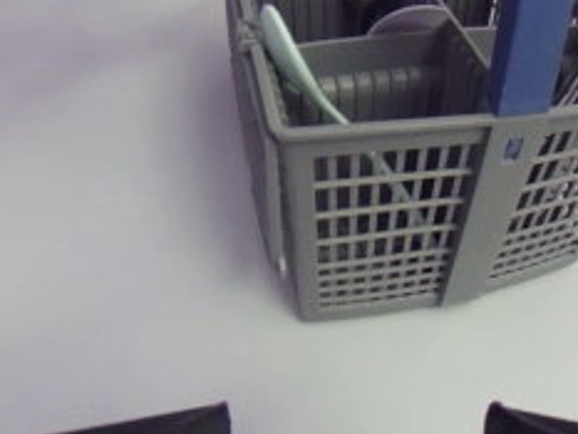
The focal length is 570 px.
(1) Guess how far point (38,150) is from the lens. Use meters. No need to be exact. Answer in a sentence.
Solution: Point (38,150) sits 0.35 m from the camera.
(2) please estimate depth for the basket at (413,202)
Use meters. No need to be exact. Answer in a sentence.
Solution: The camera is separated from the basket at (413,202) by 0.19 m.
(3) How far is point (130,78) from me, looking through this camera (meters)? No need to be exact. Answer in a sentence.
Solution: Looking through the camera, point (130,78) is about 0.39 m away.
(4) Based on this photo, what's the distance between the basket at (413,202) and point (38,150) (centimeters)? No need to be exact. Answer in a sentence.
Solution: The real-world distance between the basket at (413,202) and point (38,150) is approximately 26 cm.
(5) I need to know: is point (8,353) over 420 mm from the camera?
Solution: no
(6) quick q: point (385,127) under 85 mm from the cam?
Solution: no
